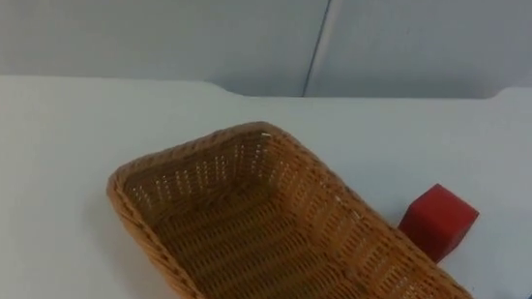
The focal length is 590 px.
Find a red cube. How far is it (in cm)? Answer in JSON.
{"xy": [439, 219], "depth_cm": 55.1}
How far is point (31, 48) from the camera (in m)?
0.656
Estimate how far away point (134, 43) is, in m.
0.673
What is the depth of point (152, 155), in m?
0.527
